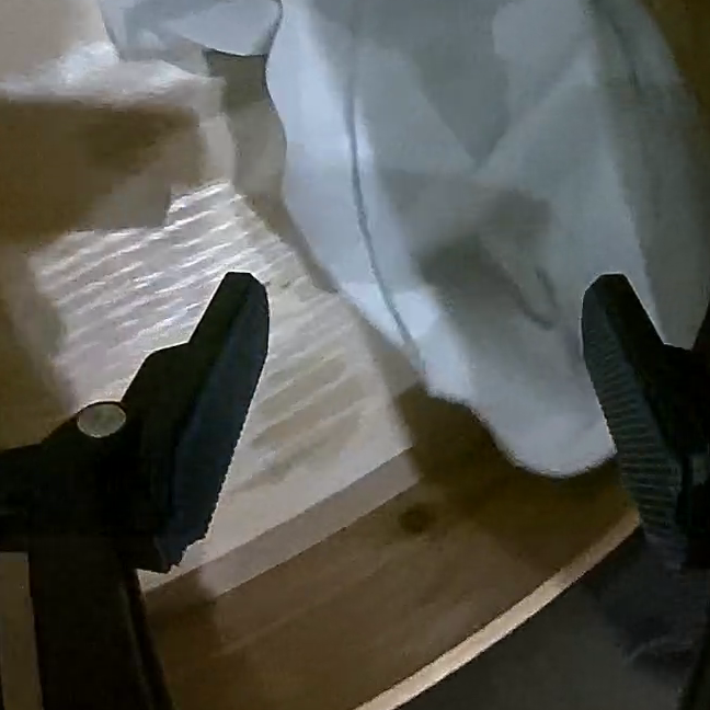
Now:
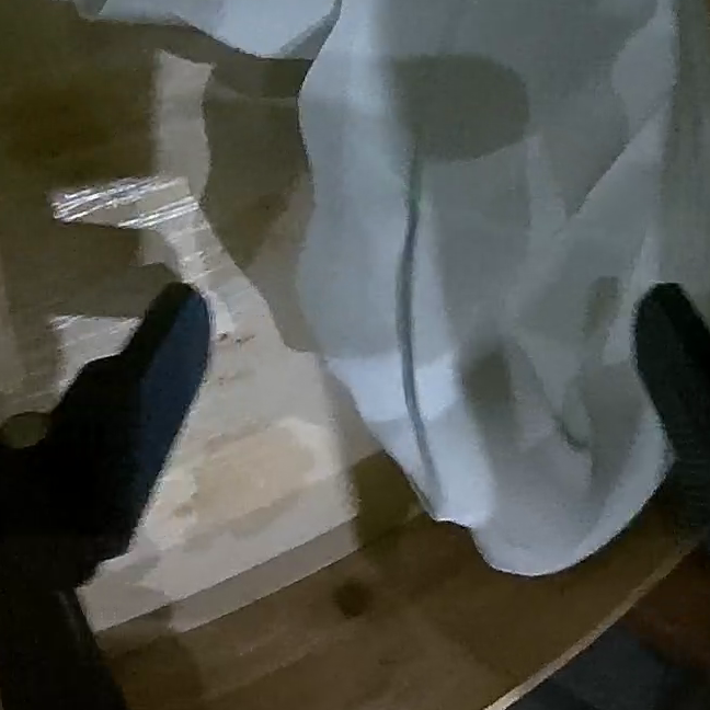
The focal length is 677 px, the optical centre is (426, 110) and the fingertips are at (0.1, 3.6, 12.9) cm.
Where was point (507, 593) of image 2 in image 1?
[551, 501]
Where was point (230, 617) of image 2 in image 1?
[315, 548]
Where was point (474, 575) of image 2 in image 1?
[519, 489]
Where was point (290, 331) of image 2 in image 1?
[318, 277]
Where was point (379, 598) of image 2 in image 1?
[439, 517]
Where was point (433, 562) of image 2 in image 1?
[484, 483]
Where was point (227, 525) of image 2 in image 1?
[300, 454]
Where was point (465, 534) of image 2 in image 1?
[487, 439]
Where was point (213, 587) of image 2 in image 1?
[295, 519]
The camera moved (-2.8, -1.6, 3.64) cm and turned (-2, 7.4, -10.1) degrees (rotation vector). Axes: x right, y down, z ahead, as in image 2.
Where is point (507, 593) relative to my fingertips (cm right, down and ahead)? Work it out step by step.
Same point in image 1: (551, 501)
Lens distortion: too large to triangulate
Depth by eye ≈ 14.8 cm
Right of the camera ≈ 2.2 cm
Down from the camera ≈ 13.1 cm
From the fingertips = (right, down, depth) - fingertips = (2.2, 13.1, 14.8) - (0.1, 3.6, 12.9) = (2.1, 9.5, 1.9) cm
Would closing now pinch that exact spot? no
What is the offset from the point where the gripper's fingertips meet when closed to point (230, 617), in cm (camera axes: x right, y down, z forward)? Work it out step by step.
Same point in image 1: (315, 548)
Lens distortion: too large to triangulate
Depth by eye ≈ 14.1 cm
Right of the camera ≈ -5.4 cm
Down from the camera ≈ 13.9 cm
From the fingertips = (right, down, depth) - fingertips = (-5.4, 13.9, 14.1) - (0.1, 3.6, 12.9) = (-5.5, 10.3, 1.2) cm
Would closing now pinch that exact spot? no
